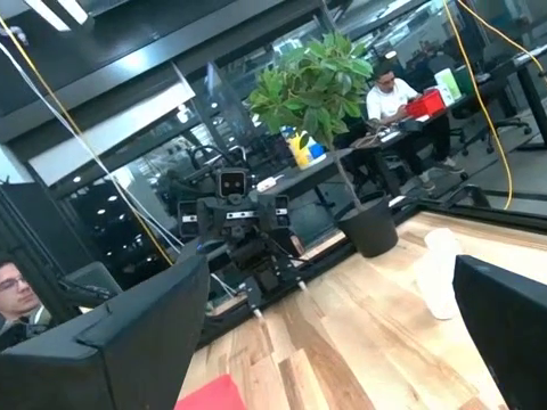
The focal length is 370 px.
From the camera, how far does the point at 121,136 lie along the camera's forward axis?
365.6cm

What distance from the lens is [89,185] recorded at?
11.961 ft

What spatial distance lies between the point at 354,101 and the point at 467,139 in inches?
136.81

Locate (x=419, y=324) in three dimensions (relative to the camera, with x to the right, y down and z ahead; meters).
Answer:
(0.186, 0.151, 0.455)

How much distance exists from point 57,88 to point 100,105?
372mm

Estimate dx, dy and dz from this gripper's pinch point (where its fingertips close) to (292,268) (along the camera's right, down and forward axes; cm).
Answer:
(2.5, 12.2, 71.7)

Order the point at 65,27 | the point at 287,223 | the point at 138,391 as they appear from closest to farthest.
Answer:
the point at 138,391, the point at 287,223, the point at 65,27

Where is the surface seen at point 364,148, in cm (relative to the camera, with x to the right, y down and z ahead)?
(62.7, -38.8, 250.7)

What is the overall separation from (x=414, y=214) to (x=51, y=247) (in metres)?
2.646

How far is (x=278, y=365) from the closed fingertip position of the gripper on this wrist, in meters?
0.497

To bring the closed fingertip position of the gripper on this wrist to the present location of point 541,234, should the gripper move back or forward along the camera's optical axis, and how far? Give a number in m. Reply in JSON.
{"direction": "forward", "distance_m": 0.369}

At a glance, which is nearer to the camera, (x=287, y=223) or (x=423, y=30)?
(x=287, y=223)

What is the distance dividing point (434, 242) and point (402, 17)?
3944mm

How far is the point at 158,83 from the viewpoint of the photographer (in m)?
3.640

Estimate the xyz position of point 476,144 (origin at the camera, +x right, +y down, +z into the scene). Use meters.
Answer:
(2.054, -0.615, 3.571)

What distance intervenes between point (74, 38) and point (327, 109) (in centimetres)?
365.3

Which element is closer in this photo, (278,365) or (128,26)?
(278,365)

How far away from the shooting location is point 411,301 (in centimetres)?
51.1

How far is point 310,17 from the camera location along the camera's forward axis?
372.8cm

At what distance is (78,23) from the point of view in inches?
130.90

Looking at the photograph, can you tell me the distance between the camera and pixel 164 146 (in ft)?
12.221

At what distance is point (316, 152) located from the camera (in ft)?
4.544

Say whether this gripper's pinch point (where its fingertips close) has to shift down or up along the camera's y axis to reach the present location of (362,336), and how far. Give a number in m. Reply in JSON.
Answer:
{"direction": "down", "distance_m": 0.163}

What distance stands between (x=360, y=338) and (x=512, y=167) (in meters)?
3.143

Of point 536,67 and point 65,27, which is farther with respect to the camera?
point 65,27

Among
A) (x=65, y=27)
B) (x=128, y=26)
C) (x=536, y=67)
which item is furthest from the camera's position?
(x=128, y=26)

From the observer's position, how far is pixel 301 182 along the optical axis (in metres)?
1.292
